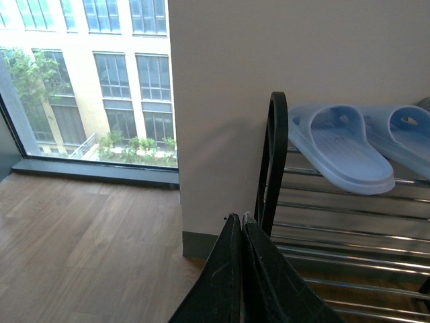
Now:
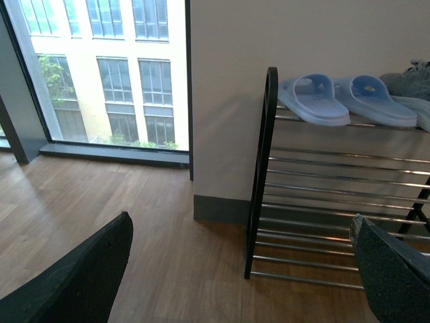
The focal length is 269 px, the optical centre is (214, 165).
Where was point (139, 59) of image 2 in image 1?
[136, 54]
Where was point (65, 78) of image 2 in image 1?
[61, 73]
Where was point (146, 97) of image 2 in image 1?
[144, 92]
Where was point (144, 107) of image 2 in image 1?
[142, 103]
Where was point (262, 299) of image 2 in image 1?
hidden
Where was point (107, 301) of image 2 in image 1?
on the gripper
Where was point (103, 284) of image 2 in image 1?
on the gripper
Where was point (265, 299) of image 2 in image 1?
hidden
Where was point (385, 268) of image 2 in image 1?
on the gripper
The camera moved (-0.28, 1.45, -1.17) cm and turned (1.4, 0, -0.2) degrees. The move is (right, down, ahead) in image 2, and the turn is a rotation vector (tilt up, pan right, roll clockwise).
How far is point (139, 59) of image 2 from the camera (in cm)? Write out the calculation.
In image 1: (136, 54)
Lens distortion: small
With the camera's turn undone = (136, 54) rotated by (-1.4, 0, 0.2) degrees = (137, 61)
Parallax in x = 137 - 139 = -2 px, too small to triangulate
Depth by eye ≈ 121.6 cm
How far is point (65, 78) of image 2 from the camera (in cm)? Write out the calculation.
In image 1: (61, 73)
Lens distortion: small
With the camera's turn undone = (61, 73) rotated by (-1.4, 0, 0.2) degrees = (63, 80)
Parallax in x = 63 - 65 = -2 px, too small to triangulate
Depth by eye ≈ 130.7 cm
